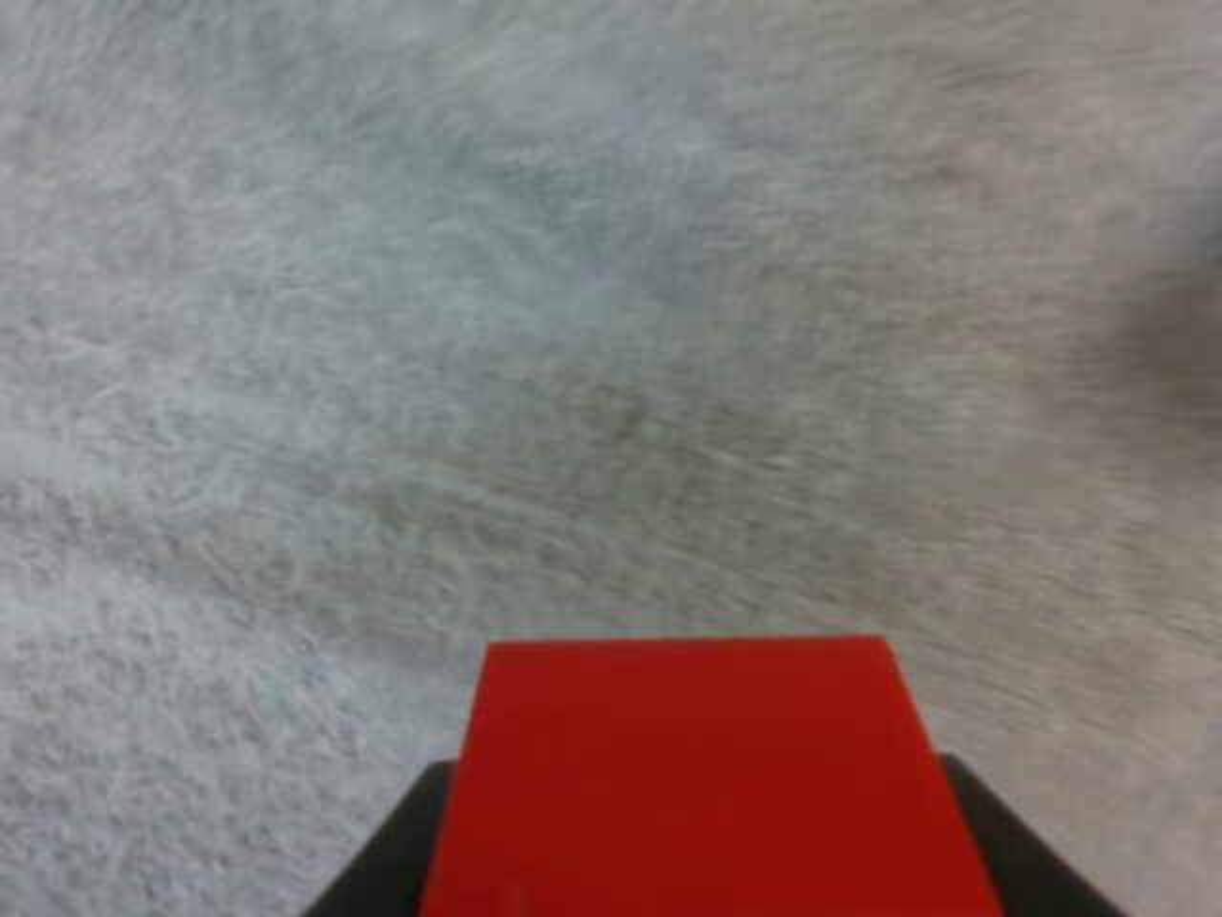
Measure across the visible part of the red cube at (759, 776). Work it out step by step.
Actual span ≈ 3.8 cm
Endpoints: (453, 776), (946, 776)
Span in the image = 946 − 453 = 493 px
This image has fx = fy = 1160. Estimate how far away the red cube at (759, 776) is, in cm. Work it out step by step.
Depth = focal length × actual span ÷ span in the image = 1160 × 3.8 ÷ 493 = 8.9 cm
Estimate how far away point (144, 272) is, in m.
0.181
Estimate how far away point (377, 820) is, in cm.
21.4
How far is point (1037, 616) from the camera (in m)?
0.220
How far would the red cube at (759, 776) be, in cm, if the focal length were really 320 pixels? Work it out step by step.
Depth = focal length × actual span ÷ span in the image = 320 × 3.8 ÷ 493 = 2.5 cm
